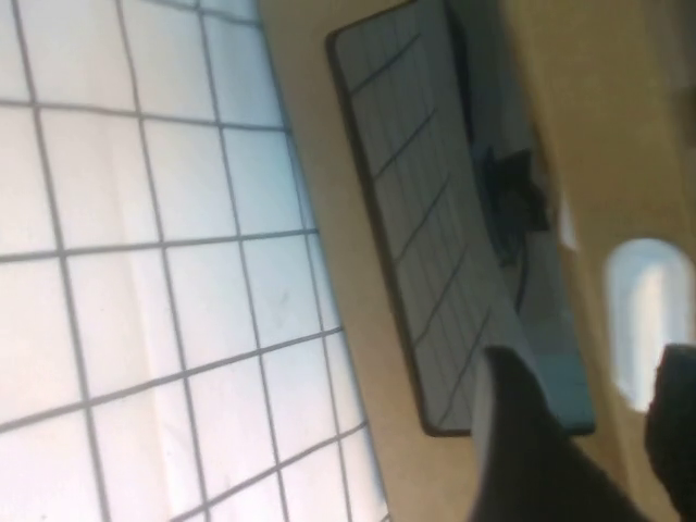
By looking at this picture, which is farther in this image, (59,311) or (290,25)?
(290,25)

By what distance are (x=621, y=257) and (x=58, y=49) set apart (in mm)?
207

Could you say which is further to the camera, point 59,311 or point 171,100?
point 171,100

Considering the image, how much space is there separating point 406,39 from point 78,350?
0.176m

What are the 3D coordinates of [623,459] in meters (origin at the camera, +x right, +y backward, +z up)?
(0.103, -0.241, -0.070)

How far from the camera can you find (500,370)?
0.338 ft

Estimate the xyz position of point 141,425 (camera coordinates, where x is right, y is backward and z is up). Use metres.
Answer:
(-0.067, -0.225, -0.054)

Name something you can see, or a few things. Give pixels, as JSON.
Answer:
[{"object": "clear window", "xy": [435, 218]}]

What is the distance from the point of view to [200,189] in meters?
0.261

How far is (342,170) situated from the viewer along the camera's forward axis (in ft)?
0.974

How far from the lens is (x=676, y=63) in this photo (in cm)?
21.6

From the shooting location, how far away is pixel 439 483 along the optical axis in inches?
11.59

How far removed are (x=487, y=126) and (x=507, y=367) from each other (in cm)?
18.0

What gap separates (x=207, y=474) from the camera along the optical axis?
243 millimetres

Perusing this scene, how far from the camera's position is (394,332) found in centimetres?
29.9

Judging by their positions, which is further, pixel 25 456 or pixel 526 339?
pixel 526 339

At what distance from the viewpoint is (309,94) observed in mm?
297

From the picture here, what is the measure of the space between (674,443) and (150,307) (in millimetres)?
175
